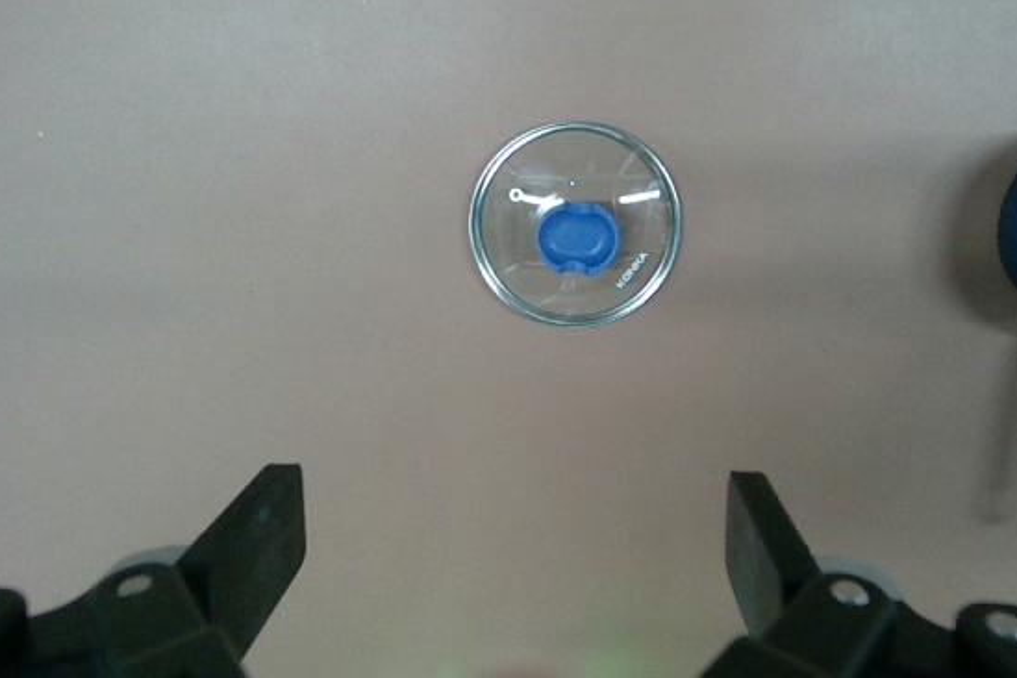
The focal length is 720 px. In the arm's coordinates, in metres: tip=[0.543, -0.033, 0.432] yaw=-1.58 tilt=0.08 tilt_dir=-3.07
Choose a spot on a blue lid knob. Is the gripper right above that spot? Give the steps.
Blue lid knob: at (578, 238)
Going straight down, the gripper lands at: (544, 242)
Error right in the image ≈ 0.025 m
Error up in the image ≈ 0.003 m
Image right, in the arm's axes = (cos(yaw), sin(yaw)) = (cos(-1.58), sin(-1.58)) = (-0.009, -1.000)
Image up, in the arm's axes = (-sin(yaw), cos(yaw)) = (1.000, -0.009)
Move = error right * image right + error up * image up = 0.025 * (-0.009, -1.000) + 0.003 * (1.000, -0.009) = (0.003, -0.025) m
New position = tip + move = (0.543, -0.033) + (0.003, -0.025) = (0.546, -0.058) m
Length of the move = sqrt(0.003^2 + (-0.025)^2) = 0.025 m
Lined up (within 0.02 m)? 0.025 >= 0.02, so no
